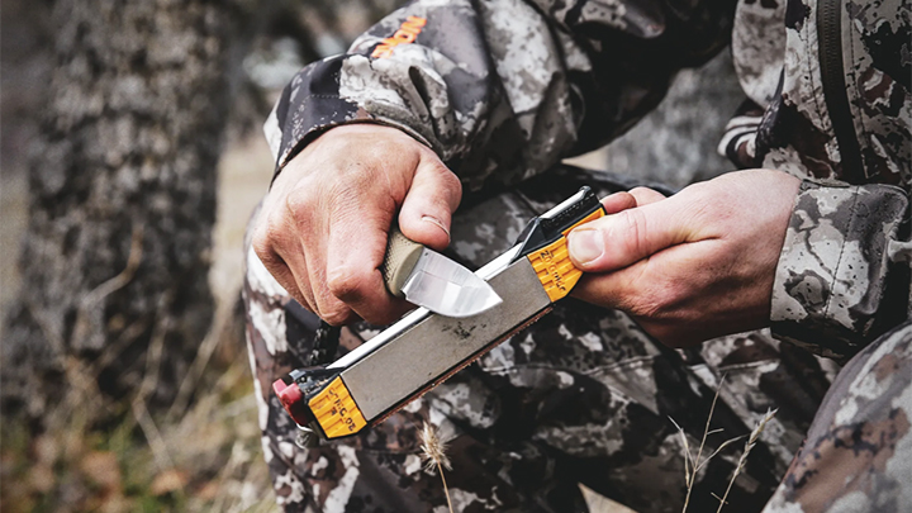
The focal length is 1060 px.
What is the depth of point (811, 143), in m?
0.557
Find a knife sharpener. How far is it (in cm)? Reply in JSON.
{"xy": [440, 335], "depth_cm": 49.0}
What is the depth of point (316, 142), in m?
0.562
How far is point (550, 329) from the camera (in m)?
0.612
